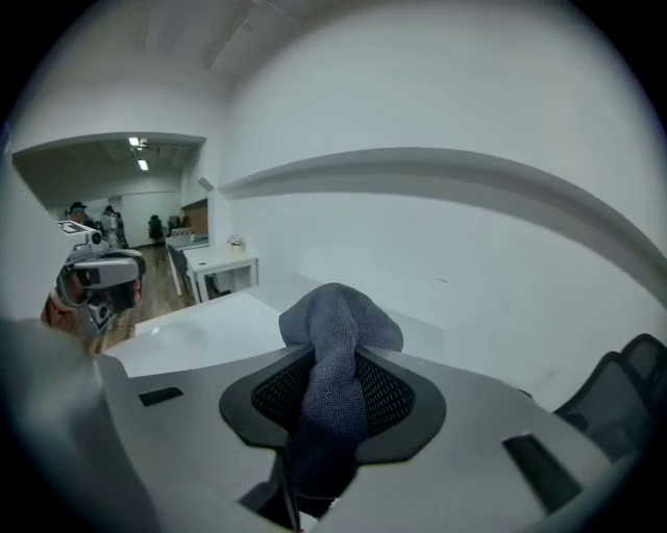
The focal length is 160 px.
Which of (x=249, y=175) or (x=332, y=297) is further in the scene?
(x=249, y=175)

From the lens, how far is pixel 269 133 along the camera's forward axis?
839mm

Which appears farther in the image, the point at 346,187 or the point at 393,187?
the point at 346,187

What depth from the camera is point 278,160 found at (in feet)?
2.721

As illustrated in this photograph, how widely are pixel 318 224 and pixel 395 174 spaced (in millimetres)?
514

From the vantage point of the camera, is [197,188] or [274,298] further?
[197,188]

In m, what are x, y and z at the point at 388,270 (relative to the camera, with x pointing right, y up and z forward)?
(0.271, 0.000, 0.750)

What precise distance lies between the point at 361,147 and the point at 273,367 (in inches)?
29.27

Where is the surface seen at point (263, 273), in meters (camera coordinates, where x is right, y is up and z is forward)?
(-0.680, -0.031, 1.453)

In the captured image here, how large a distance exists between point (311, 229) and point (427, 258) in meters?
0.692

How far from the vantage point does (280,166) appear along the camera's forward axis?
0.836m

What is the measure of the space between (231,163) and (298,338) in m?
1.825

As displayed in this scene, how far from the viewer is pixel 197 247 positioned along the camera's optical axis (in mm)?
1804

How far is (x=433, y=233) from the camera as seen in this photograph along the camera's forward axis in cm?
59.8

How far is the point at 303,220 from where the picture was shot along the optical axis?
3.293ft

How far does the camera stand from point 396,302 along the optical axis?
2.485ft

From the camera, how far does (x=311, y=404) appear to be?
0.253ft

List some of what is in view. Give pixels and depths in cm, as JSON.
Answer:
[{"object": "cloth", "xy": [336, 345], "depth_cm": 9.5}]
